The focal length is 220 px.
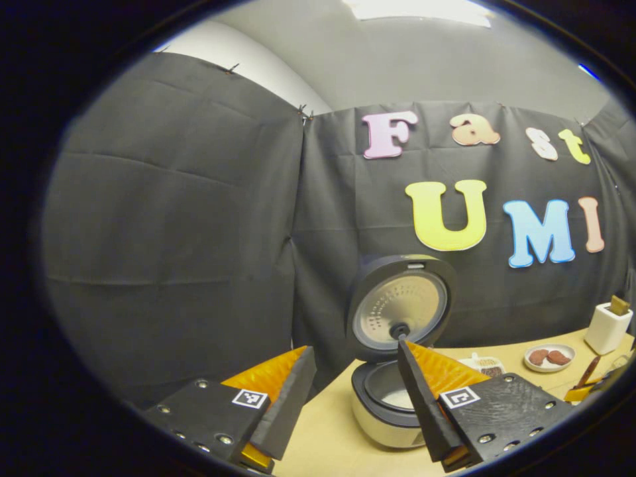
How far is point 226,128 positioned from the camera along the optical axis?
32.24 inches

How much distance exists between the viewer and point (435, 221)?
804 mm

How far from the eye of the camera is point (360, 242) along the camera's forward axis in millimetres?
963

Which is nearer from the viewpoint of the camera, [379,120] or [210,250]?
[210,250]

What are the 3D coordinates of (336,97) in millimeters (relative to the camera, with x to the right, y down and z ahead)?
(190, -2976, 3126)

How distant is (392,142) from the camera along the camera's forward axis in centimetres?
99.3

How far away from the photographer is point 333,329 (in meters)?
0.974

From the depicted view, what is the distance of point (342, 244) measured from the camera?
99.7cm

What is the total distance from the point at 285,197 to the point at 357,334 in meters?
0.880

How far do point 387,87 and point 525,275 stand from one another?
3523 millimetres

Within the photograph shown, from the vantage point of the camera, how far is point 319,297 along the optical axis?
101.3cm

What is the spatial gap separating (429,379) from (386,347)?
0.388m

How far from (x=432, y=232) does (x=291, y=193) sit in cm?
76.1

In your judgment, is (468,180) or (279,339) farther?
(279,339)

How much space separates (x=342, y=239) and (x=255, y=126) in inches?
33.24

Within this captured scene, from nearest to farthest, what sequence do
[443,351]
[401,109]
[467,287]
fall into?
[443,351]
[467,287]
[401,109]

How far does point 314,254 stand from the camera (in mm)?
1048

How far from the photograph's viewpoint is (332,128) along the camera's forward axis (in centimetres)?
120.1

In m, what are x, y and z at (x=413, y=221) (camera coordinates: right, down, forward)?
(0.417, -0.087, 0.862)

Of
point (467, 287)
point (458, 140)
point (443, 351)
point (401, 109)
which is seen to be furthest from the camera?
point (401, 109)

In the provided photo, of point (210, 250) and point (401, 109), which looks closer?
point (210, 250)

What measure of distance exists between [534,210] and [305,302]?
1252mm

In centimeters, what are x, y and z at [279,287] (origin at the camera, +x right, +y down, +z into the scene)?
(-19.0, 26.3, 98.8)
